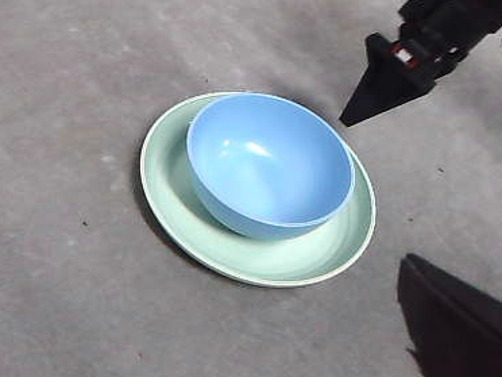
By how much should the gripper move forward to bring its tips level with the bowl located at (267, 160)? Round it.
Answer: 15in
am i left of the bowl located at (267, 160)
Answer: Yes
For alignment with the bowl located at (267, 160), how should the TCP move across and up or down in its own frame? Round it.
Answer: Right by 3in, then down by 6in
